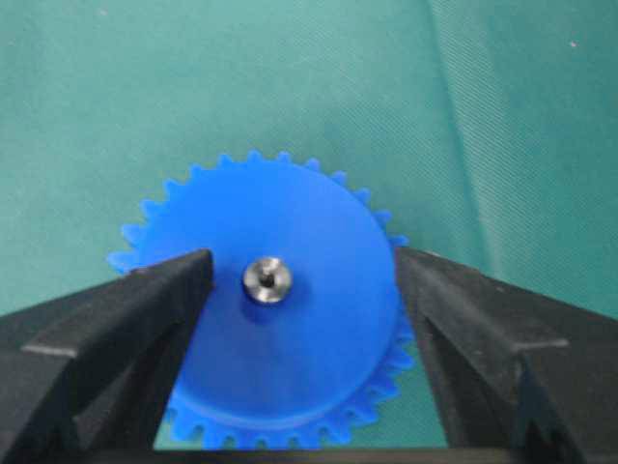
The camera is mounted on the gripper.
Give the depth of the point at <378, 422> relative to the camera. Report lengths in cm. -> 18.7 cm
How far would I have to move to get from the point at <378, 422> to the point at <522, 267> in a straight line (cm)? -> 6.7 cm
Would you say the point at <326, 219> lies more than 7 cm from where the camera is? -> yes
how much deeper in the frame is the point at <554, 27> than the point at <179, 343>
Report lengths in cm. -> 7.7 cm
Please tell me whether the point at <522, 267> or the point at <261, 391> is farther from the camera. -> the point at <522, 267>
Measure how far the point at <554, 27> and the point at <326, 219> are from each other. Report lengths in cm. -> 12.6 cm
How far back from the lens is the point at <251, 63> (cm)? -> 21.1 cm
